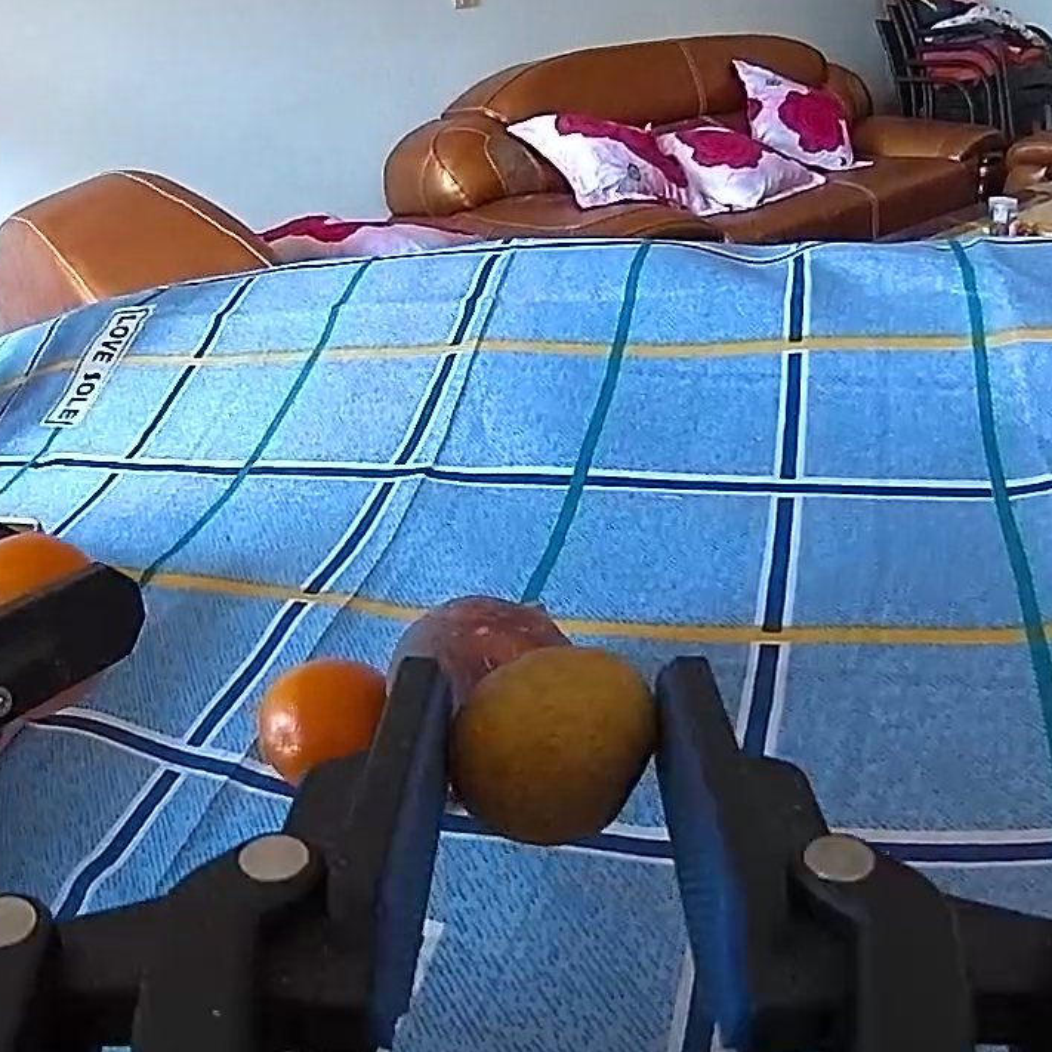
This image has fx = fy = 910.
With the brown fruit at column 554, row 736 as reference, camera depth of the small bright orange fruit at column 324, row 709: farther.
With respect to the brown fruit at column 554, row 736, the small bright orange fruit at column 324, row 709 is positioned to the left in the frame.
